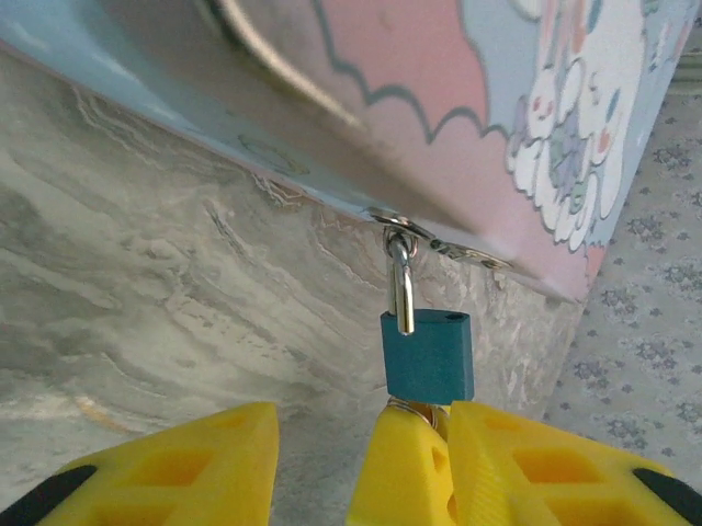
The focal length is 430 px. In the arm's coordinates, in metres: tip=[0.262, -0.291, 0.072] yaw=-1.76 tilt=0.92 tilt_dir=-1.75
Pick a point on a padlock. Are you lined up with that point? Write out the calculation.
Padlock: pixel (428, 355)
Spot straight below the gripper: (199, 330)
Error right in the image ≈ 0.027 m
Error up in the image ≈ 0.003 m
Image right, in the arm's axes = (cos(yaw), sin(yaw)) = (cos(-1.76), sin(-1.76)) = (-0.188, -0.982)
Image up, in the arm's axes = (-sin(yaw), cos(yaw)) = (0.982, -0.188)
Move = error right × image right + error up × image up = 0.027 × (-0.188, -0.982) + 0.003 × (0.982, -0.188) = (-0.002, -0.027) m
New position = tip + move = (0.262, -0.291) + (-0.002, -0.027) = (0.260, -0.318) m
Distance to move = √((-0.002)² + (-0.027)²) = 0.027 m
Lined up (within 0.02 m)? 0.027 ≥ 0.02, so no
